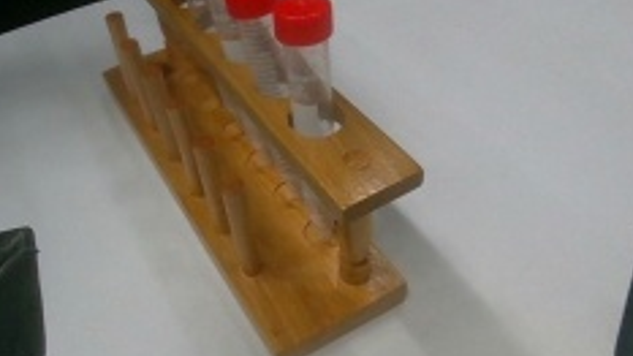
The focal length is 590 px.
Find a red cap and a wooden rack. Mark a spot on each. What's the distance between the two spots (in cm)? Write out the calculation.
Red cap: pixel (302, 12), depth ≈ 19.9 cm
Wooden rack: pixel (313, 281), depth ≈ 26.8 cm
Offset across the image ≈ 9.9 cm
Depth offset = 26.8 − 19.9 = 6.9 cm
Distance = √(offset across the image² + depth offset²) = √(9.9² + 6.9²) = 12.1 cm
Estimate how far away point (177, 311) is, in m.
0.282
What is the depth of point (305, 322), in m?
0.255
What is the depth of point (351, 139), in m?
0.224
